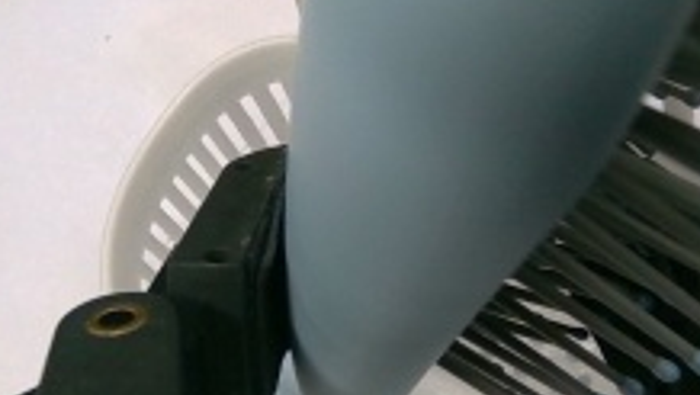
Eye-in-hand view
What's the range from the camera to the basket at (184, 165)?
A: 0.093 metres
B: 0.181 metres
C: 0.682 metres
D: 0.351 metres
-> B
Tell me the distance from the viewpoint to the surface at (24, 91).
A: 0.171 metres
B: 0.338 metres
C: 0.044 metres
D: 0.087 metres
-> B
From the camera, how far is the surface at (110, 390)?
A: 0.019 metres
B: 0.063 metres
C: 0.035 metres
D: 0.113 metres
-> B
